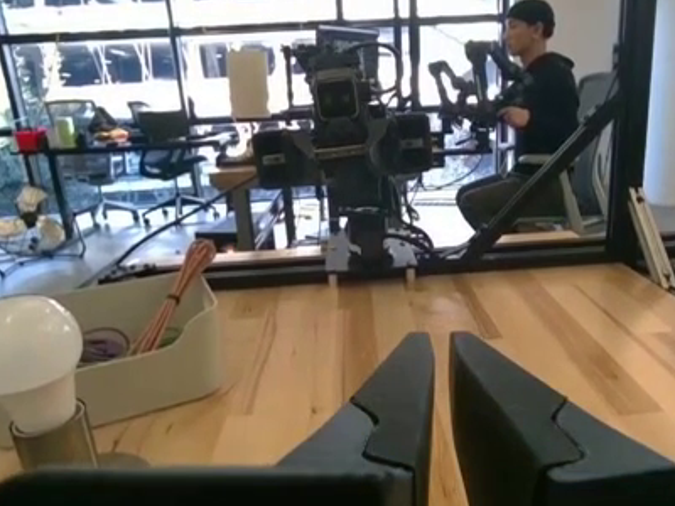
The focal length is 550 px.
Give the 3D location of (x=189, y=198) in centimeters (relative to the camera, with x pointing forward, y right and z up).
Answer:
(379.5, -97.9, 36.7)

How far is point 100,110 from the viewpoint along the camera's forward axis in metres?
3.734

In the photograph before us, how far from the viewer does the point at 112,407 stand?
1.457 feet

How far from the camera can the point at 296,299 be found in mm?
708

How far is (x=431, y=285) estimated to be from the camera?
71.4 cm

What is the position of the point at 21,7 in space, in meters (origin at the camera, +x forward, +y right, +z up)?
(3.818, -2.063, 1.611)

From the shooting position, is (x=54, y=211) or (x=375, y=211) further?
(x=54, y=211)

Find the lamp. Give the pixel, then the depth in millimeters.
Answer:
(19, 361), 306 millimeters

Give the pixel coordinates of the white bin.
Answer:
(137, 353)

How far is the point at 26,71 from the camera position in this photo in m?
3.777

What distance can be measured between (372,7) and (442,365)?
3.554 metres

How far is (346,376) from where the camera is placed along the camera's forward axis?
1.659 ft

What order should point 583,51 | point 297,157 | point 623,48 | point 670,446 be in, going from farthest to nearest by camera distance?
1. point 583,51
2. point 623,48
3. point 297,157
4. point 670,446

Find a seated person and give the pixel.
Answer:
(535,69)

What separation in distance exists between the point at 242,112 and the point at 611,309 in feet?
5.797

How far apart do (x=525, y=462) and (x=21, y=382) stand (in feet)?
1.027

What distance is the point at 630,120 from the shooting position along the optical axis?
0.687 m

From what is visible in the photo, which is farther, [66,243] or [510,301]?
[66,243]

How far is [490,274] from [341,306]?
0.217m

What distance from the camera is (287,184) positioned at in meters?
0.594
